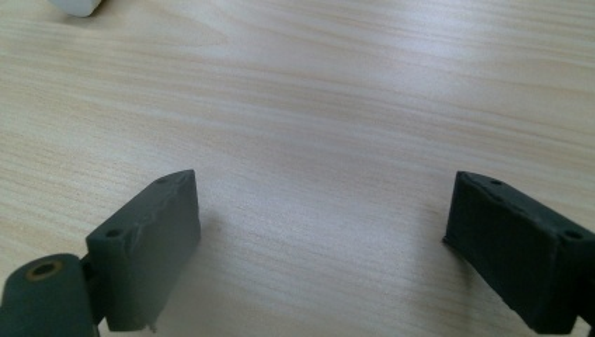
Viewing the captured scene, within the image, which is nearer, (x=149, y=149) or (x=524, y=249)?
(x=524, y=249)

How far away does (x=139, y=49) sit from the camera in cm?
14.5

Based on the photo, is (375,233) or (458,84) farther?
(458,84)

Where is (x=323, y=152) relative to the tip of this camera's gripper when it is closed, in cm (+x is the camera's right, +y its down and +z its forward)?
(0.2, -1.3, 0.7)

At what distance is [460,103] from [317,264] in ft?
0.307

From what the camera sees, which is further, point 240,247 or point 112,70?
point 112,70

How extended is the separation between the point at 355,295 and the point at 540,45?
15.2 centimetres

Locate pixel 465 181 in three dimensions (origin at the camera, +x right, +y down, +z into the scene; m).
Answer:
(0.045, 0.004, 0.082)

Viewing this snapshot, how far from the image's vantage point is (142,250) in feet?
0.201

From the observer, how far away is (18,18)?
155 mm

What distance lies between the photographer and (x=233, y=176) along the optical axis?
0.114 metres

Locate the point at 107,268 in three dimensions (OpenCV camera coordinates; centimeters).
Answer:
(-3.6, 1.9, 5.8)

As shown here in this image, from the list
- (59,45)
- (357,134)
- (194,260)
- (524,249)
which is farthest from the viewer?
(59,45)

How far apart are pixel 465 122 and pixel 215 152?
103mm

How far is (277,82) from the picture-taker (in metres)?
0.136

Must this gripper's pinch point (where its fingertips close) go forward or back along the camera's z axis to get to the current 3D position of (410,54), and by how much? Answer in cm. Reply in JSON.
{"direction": "forward", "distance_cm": 3.3}

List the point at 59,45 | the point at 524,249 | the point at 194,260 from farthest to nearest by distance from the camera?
1. the point at 59,45
2. the point at 194,260
3. the point at 524,249

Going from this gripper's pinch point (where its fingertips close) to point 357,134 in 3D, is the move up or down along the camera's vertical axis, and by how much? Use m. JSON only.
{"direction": "up", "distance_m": 0.020}

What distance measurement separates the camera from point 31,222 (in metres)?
0.105

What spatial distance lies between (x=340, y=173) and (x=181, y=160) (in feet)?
0.199

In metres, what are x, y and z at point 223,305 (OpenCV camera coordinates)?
(-0.022, 0.042, 0.093)

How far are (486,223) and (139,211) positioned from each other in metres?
0.082

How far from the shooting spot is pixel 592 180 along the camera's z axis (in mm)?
115

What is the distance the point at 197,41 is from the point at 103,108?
54mm

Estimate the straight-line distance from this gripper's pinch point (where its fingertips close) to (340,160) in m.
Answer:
0.013

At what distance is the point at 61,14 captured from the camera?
6.17 inches

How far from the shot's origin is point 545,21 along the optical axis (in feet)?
0.514
